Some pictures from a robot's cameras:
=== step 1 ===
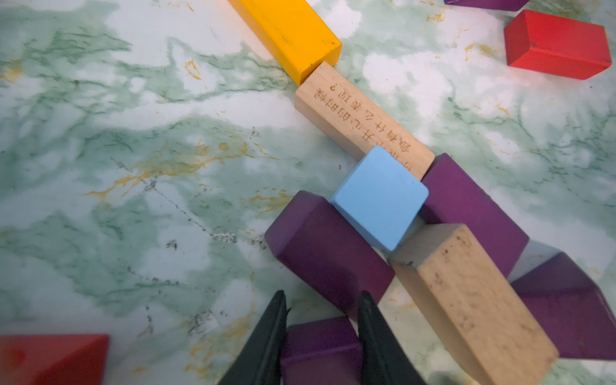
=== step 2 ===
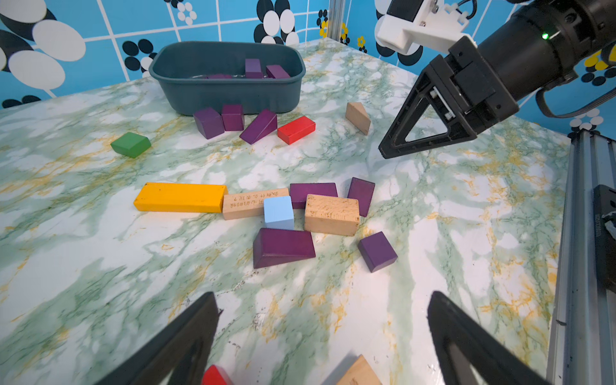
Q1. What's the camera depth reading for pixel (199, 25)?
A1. 48.2 cm

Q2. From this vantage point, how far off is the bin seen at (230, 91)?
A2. 34.4 cm

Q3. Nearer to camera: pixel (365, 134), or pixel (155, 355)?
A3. pixel (155, 355)

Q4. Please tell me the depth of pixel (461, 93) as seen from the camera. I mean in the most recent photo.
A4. 16.6 cm

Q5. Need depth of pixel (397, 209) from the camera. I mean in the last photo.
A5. 28.6 cm

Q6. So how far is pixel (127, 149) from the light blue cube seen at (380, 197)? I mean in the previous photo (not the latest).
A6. 12.4 cm

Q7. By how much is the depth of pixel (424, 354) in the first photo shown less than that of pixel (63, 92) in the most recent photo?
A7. 27.3 cm

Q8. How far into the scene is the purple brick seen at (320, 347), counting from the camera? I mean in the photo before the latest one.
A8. 8.0 cm

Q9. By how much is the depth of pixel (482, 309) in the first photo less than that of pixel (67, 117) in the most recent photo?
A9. 24.9 cm

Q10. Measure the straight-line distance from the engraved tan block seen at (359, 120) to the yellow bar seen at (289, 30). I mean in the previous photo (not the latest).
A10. 5.8 cm

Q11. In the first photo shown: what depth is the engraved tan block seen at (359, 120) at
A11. 11.0 cm

